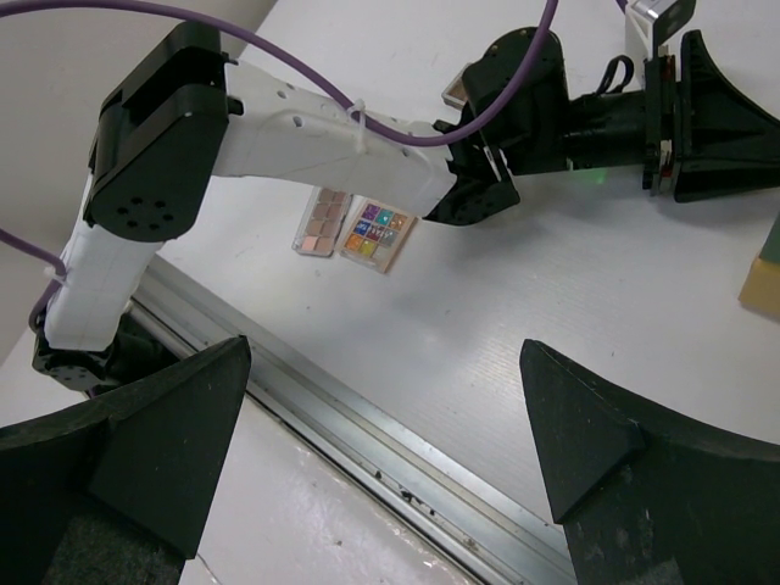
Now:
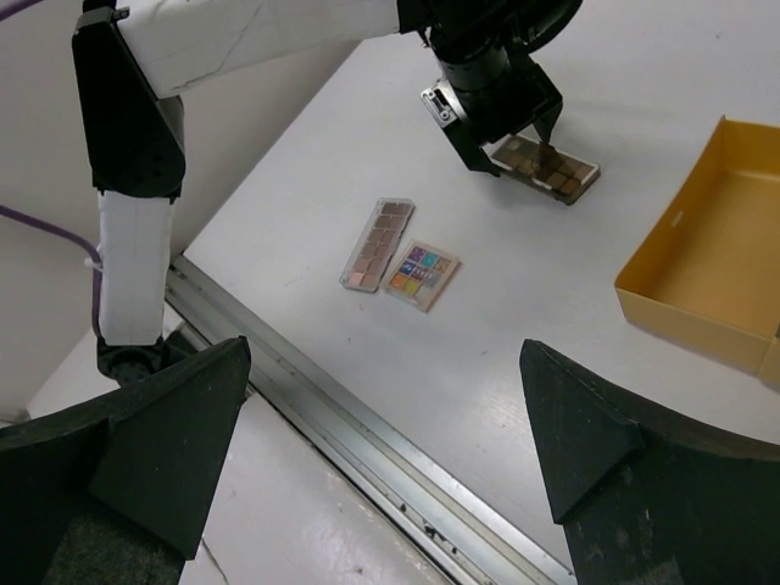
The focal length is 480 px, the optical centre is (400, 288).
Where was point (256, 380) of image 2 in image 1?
hidden
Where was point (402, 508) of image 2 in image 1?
[377, 476]
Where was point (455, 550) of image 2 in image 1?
[432, 512]
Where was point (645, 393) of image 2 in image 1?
[611, 340]
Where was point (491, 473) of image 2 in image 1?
[463, 433]
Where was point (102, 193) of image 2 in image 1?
moved
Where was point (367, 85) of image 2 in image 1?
[303, 29]
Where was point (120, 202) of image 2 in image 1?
moved
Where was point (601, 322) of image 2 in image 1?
[564, 270]
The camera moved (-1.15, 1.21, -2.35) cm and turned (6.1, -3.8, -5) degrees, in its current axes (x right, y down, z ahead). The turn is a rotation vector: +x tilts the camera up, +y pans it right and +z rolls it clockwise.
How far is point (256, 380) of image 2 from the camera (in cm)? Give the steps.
In image 1: hidden, so can't triangulate
Depth by eye: about 57.7 cm
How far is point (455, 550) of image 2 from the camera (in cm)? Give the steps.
In image 1: (432, 512)
Lens distortion: small
With the camera's turn undone = (432, 512) rotated by (-6.1, 3.8, 5) degrees = (444, 583)
Shift in y = 583 - 550 = 33 px
Pixels from centre = 583 - 288 = 295 px
Depth = (focal length * move down - pixels from centre * move ahead) / shift = (480 * 1.21 - 295 * (-2.35)) / 33 = (580.8 - (-693.25)) / 33 = 1274.05 / 33 = 38.6 cm
